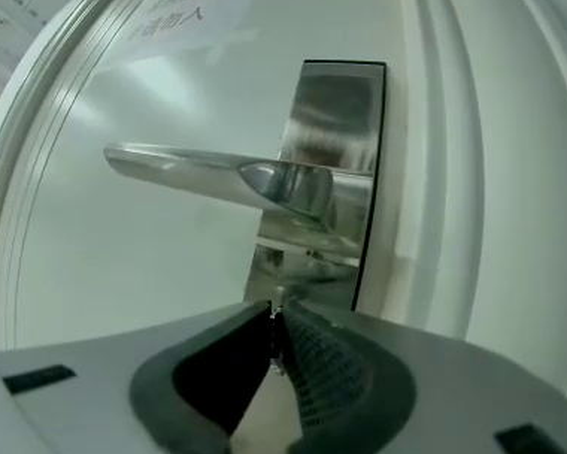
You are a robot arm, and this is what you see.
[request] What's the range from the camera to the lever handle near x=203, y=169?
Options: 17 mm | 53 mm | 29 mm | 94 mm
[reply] 94 mm
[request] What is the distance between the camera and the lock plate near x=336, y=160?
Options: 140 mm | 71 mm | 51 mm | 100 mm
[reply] 140 mm
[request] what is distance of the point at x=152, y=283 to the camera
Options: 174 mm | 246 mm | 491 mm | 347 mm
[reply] 174 mm
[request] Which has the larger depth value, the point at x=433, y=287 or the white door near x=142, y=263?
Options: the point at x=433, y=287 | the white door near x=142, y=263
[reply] the white door near x=142, y=263
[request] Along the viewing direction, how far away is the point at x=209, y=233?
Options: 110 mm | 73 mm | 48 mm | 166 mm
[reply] 166 mm
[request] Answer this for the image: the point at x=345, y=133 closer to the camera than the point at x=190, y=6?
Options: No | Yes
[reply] Yes
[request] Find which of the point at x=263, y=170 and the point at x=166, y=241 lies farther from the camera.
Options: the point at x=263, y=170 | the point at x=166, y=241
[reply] the point at x=166, y=241
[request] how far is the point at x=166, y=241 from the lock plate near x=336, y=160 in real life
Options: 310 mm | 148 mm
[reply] 148 mm
